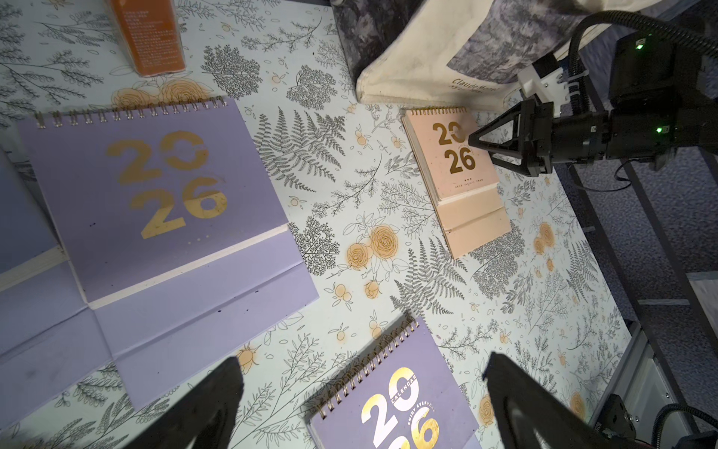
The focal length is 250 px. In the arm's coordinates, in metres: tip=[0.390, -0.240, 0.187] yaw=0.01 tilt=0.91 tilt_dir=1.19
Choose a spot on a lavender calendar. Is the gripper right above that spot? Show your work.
Lavender calendar: pixel (97, 186)
Where the gripper would land: (282, 338)
Offset right in the image ≈ -0.152 m
Offset up in the image ≈ 0.105 m
Image right, in the arm's axes = (cos(yaw), sin(yaw)) = (cos(0.01), sin(0.01)) = (1.000, 0.010)
Image up, in the arm's axes = (-sin(yaw), cos(yaw)) = (-0.010, 1.000)
Move = offset right * image right + offset up * image up = -0.152 * (1.000, 0.010) + 0.105 * (-0.010, 1.000) = (-0.153, 0.103) m
Goal = tip + move = (0.390, -0.240) + (-0.153, 0.103) = (0.237, -0.137) m
Length of the move = sqrt((-0.153)^2 + 0.103^2) = 0.184 m
Lined up (within 0.02 m)? 0.184 >= 0.02, so no
